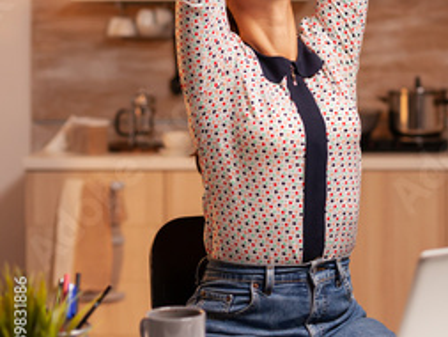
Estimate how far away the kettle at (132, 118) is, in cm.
403.5
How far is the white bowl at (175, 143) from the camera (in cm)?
382.6
